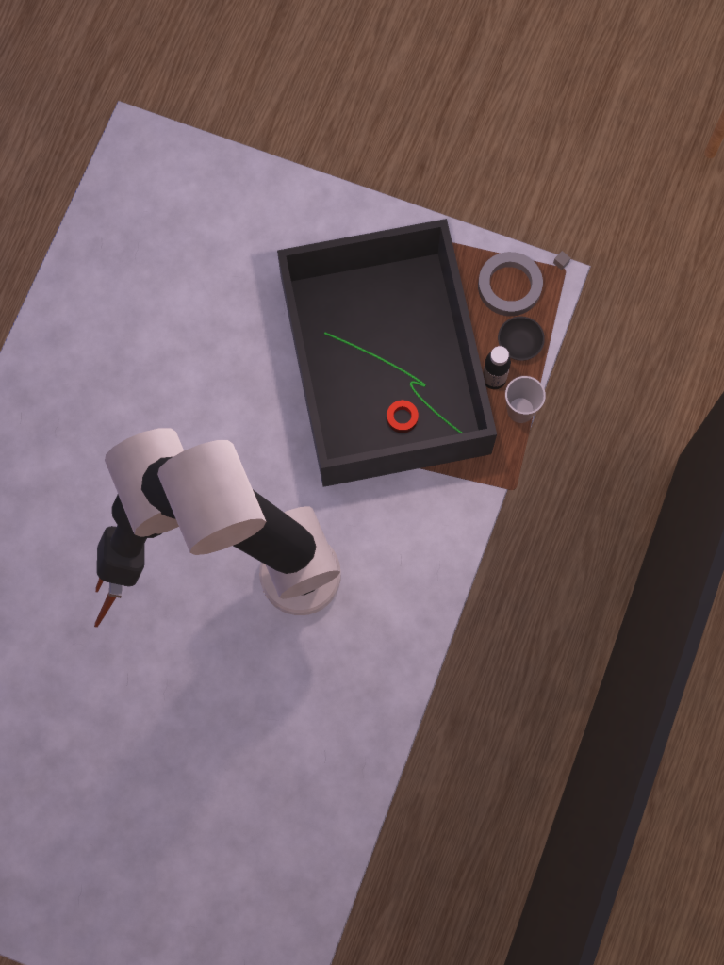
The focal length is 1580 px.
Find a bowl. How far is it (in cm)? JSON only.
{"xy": [521, 337], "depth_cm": 281.4}
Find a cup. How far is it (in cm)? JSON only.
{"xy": [524, 398], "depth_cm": 278.2}
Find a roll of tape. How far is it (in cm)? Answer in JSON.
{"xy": [512, 262], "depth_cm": 283.3}
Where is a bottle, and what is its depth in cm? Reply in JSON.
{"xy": [497, 368], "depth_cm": 269.9}
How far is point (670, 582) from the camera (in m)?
2.885
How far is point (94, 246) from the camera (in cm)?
286.8
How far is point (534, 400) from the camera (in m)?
2.762
